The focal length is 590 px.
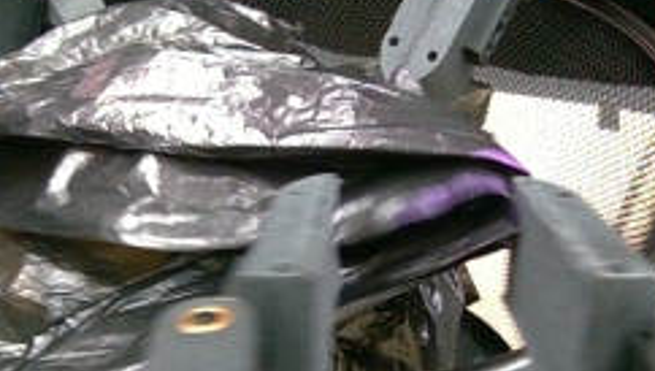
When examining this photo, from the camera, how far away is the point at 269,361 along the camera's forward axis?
0.081 metres

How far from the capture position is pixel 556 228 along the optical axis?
0.087m

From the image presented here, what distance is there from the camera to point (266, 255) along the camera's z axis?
0.278 feet

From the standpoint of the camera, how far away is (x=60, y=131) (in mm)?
177

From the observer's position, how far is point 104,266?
0.175 meters

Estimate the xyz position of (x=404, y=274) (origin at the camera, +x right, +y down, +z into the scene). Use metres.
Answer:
(0.019, 0.022, 0.144)

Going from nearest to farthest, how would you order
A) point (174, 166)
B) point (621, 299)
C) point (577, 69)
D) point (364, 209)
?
point (621, 299)
point (364, 209)
point (174, 166)
point (577, 69)

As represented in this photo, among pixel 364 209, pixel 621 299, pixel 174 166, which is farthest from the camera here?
pixel 174 166

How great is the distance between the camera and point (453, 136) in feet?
0.457

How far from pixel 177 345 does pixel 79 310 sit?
0.113 metres

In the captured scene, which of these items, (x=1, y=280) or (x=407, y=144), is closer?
(x=407, y=144)

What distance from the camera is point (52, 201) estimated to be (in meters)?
0.176

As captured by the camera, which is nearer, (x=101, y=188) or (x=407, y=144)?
(x=407, y=144)

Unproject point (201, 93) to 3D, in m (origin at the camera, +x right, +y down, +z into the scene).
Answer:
(-0.036, -0.026, 0.173)

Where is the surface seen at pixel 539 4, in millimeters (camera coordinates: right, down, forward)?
(94, -81, 255)

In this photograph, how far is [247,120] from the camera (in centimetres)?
16.3

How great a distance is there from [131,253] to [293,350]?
105 millimetres

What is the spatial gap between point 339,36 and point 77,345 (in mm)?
215

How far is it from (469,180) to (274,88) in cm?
6.4

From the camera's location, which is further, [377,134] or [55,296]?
[55,296]

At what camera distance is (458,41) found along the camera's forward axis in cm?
15.2

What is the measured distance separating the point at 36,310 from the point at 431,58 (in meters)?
0.131
